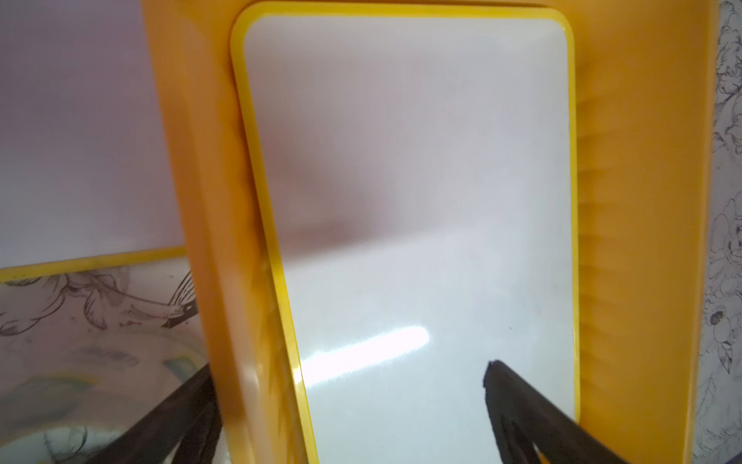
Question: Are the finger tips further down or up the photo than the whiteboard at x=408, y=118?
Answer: Down

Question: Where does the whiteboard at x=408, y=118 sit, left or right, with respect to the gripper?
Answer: Right

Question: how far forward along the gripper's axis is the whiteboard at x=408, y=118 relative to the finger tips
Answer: 8.7 cm

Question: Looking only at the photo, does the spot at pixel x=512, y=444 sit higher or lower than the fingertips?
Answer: Lower

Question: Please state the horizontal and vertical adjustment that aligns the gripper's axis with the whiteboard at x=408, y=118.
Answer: Right 2.7 cm; up 7.4 cm

